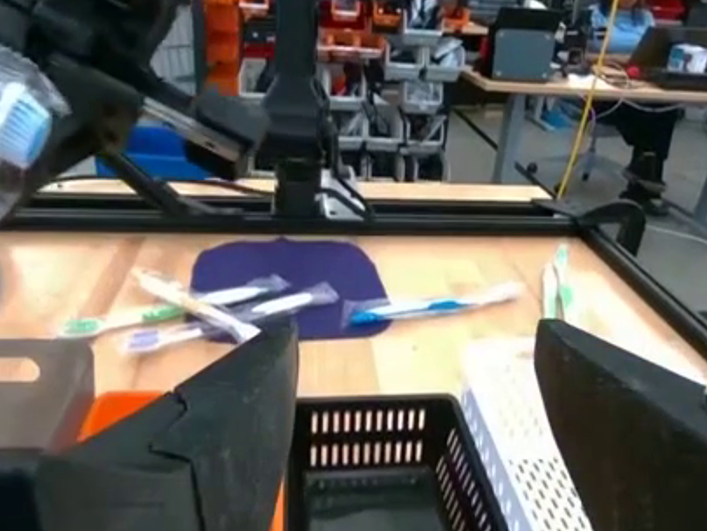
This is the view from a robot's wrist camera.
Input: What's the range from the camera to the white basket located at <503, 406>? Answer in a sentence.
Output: The depth is 32.3cm.
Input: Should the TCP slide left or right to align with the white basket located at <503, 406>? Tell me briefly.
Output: right
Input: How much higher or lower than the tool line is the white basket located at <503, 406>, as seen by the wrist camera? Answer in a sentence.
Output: It's 14.5cm down.
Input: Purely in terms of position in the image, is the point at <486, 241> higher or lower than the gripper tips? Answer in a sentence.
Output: In the image, the point at <486, 241> appears higher than the gripper tips.
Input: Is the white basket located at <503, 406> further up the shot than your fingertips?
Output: No.
